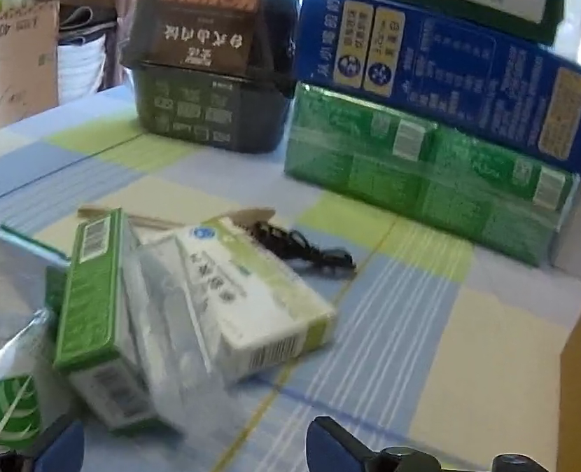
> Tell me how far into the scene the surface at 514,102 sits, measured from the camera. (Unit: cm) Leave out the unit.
40.3
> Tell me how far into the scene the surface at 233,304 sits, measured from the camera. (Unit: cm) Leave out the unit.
28.6
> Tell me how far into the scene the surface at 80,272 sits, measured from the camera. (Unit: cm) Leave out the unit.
23.8
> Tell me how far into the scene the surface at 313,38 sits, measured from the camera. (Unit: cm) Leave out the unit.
44.8
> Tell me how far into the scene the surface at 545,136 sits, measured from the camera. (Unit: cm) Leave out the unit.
40.2
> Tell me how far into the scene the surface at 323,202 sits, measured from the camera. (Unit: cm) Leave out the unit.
47.0
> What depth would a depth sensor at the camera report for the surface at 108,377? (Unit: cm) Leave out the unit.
20.1
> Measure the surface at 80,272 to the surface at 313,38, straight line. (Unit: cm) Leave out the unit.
31.4
